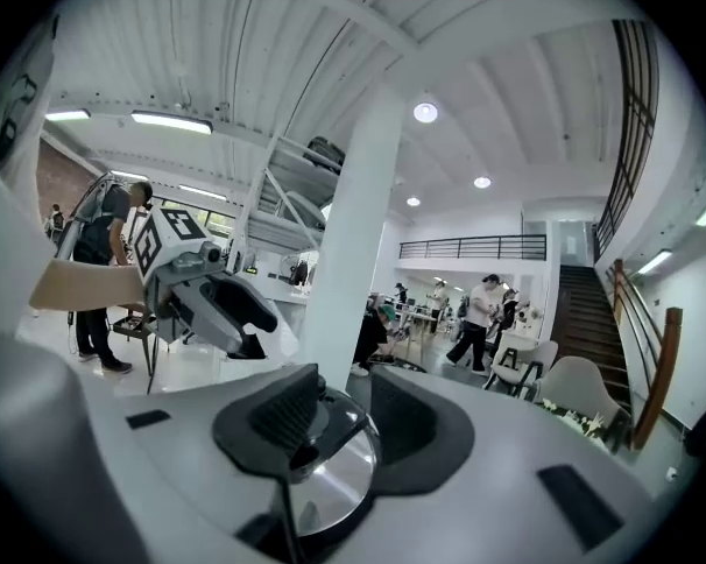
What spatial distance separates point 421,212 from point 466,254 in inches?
112.50

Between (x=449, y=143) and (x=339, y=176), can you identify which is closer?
(x=339, y=176)

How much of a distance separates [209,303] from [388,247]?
7528 mm

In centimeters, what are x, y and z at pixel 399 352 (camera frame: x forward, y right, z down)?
(229.7, 63.6, 96.9)

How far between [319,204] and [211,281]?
159.3 cm

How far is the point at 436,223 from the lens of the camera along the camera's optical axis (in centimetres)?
671.5

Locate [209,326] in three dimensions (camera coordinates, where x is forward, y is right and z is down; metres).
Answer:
(0.129, -0.129, 0.041)

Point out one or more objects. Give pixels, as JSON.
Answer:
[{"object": "lid", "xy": [338, 480]}]

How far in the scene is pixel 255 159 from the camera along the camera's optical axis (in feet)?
7.880

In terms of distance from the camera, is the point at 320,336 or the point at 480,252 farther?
the point at 480,252

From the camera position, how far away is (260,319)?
212 mm

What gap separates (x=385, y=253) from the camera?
285.33 inches

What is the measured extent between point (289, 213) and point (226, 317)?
102.4cm

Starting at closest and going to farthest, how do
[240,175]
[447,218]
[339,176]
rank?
[339,176], [240,175], [447,218]

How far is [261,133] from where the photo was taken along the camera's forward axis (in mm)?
1790

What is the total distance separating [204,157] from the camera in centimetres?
230.2

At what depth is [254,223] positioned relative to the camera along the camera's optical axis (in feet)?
3.496

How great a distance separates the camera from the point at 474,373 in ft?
7.837
